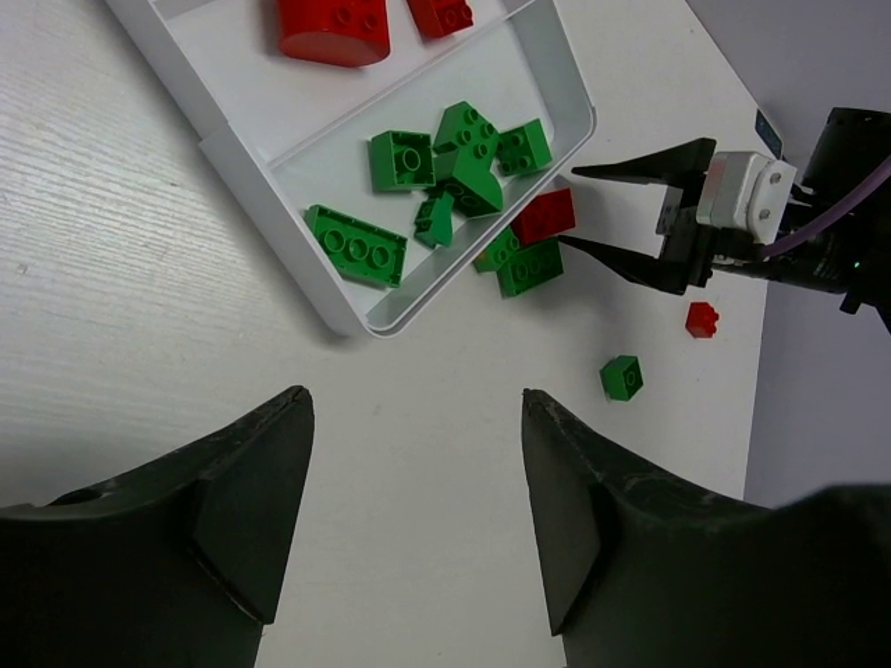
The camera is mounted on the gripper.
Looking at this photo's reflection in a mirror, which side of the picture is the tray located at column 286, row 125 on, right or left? right
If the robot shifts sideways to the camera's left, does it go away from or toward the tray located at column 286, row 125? toward
